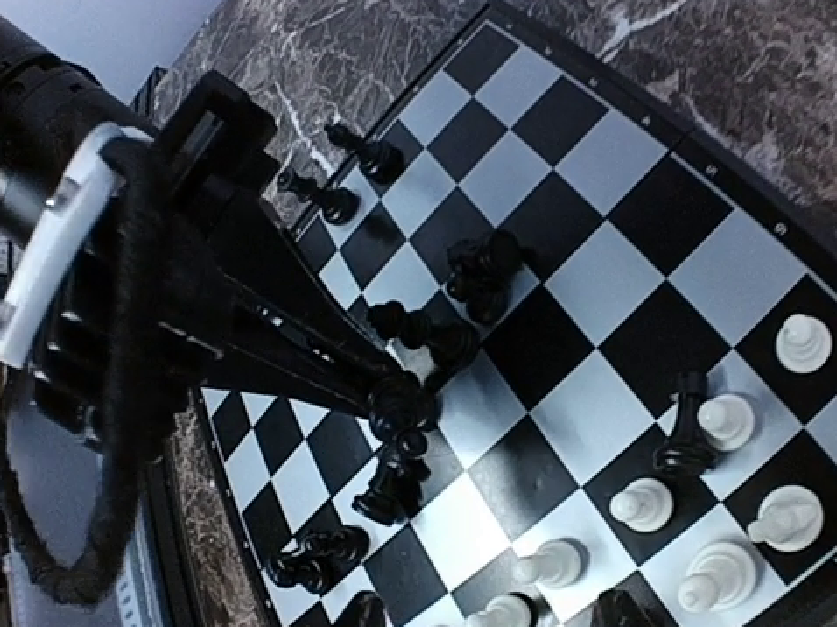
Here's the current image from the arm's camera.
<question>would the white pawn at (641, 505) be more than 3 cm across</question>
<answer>no</answer>
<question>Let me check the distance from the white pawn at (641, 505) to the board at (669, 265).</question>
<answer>7.4 cm</answer>
